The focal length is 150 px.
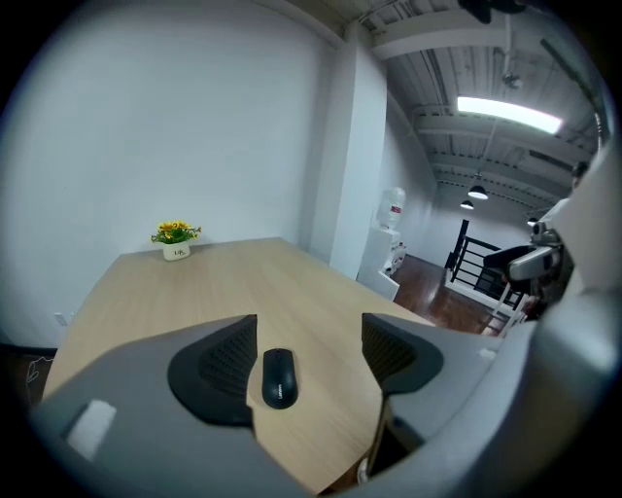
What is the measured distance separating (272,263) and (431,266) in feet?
13.902

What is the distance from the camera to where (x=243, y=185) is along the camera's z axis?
0.781 m

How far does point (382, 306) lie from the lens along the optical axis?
447 mm

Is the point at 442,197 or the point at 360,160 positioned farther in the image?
the point at 442,197

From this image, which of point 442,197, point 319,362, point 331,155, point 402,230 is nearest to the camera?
point 319,362

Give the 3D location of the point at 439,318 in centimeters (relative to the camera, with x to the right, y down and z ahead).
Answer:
(165.9, 91.5, 142.0)

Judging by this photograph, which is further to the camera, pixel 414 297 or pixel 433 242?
pixel 433 242

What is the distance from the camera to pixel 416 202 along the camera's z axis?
10.069 ft

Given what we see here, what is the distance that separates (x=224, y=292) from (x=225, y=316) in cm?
10.8

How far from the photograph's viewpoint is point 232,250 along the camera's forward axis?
2.396 feet

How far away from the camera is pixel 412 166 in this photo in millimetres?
2457

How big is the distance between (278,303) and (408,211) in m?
3.451

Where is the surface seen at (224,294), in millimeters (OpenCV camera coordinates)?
(-271, 147, 413)

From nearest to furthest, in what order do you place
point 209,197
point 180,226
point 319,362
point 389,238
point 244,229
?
1. point 319,362
2. point 180,226
3. point 209,197
4. point 244,229
5. point 389,238

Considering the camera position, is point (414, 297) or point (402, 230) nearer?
point (414, 297)

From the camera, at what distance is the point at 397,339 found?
5.4 cm

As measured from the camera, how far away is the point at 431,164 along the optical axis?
3.383 m

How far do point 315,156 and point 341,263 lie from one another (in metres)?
0.915

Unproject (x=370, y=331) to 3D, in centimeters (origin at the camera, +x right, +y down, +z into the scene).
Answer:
(3.6, 5.0, 7.8)

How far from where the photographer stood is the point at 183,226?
0.539 meters

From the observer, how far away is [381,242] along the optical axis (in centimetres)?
151.5

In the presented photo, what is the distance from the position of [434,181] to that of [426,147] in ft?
5.848

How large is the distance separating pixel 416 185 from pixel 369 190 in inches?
104.63
